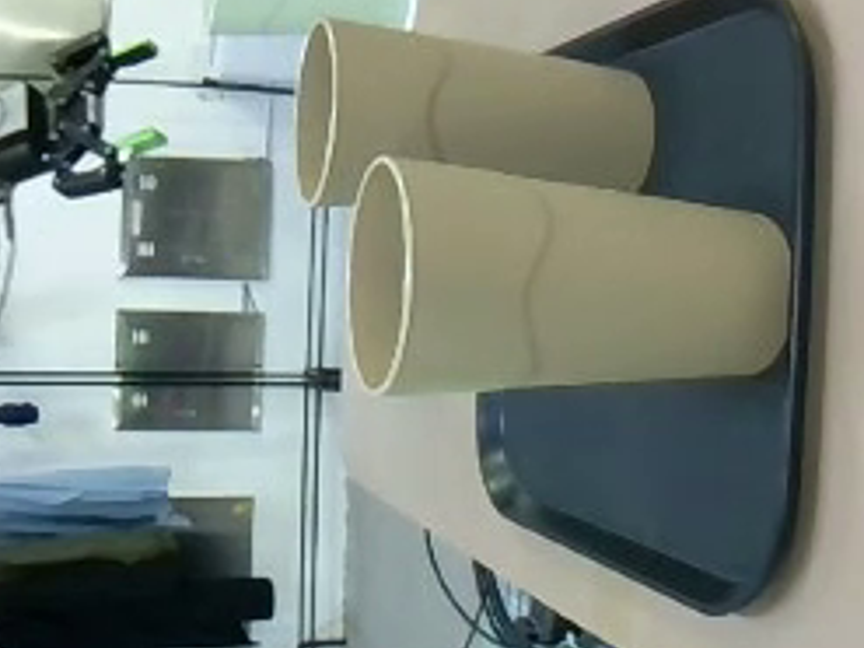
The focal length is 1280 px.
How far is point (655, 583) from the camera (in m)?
0.553
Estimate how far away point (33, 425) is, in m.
4.162
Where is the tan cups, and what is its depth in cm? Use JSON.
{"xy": [550, 288], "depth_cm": 43.6}
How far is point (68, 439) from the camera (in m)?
4.204
